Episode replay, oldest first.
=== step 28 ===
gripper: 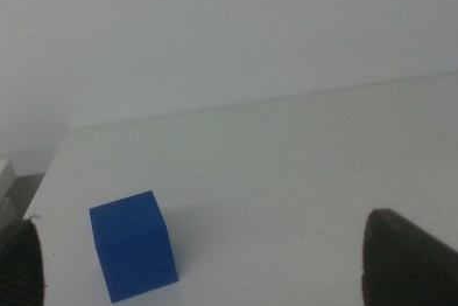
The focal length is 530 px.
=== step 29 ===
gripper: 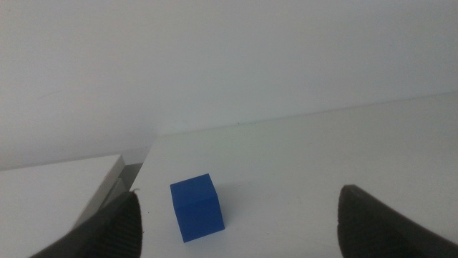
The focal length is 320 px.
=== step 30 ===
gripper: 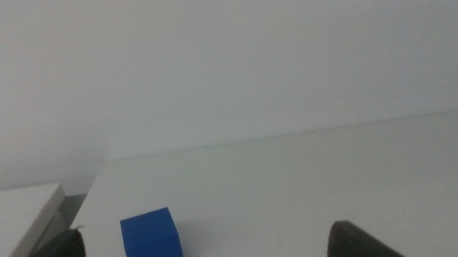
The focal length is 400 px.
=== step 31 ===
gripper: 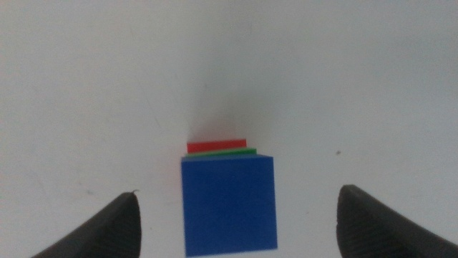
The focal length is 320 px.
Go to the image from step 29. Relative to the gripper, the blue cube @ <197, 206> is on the left.
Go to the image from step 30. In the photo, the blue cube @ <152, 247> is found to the left of the gripper.
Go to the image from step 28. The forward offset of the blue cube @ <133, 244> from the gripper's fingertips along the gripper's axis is 8 in.
